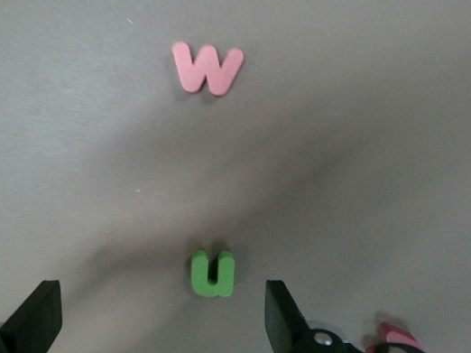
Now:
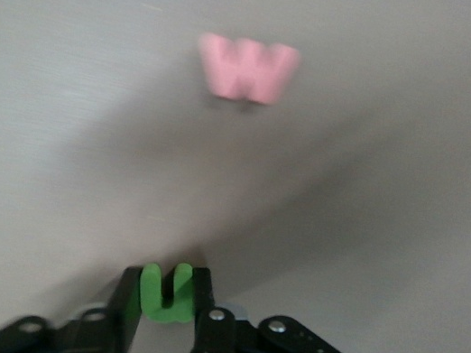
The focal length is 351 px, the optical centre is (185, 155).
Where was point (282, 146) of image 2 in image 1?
[240, 129]
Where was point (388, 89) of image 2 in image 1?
[323, 82]
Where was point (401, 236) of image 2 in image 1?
[338, 199]
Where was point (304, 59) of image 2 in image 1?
[254, 60]
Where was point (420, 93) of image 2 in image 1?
[348, 85]
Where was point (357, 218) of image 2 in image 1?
[302, 185]
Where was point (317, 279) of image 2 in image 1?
[272, 235]
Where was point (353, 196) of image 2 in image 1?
[298, 168]
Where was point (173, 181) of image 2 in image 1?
[155, 159]
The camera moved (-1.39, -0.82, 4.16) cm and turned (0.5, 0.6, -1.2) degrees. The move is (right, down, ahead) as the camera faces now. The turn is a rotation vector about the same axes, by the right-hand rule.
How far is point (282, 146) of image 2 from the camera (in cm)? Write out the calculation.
Match in image 1: (240, 129)
Lens distortion: small
With the camera's turn undone = (240, 129) rotated by (-0.5, -0.6, 1.2) degrees = (237, 133)
Disparity in x = 237 - 282 = -45 px
Pixels from centre = 237 - 185 = 52 px
Depth = (focal length * move right - pixels from centre * move ahead) / disparity = (351 * (-1.39) - 52 * 4.16) / (-45) = (-487.89 - 216.32) / (-45) = -704.21 / (-45) = 15.6 cm
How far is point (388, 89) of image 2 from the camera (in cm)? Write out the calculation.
Match in image 1: (323, 82)
Lens distortion: small
With the camera's turn undone = (323, 82) rotated by (-0.5, -0.6, 1.2) degrees = (320, 88)
Disparity in x = 320 - 388 = -68 px
Pixels from centre = 320 - 185 = 135 px
Depth = (focal length * move right - pixels from centre * move ahead) / disparity = (351 * (-1.39) - 135 * 4.16) / (-68) = (-487.89 - 561.6) / (-68) = -1049.49 / (-68) = 15.4 cm
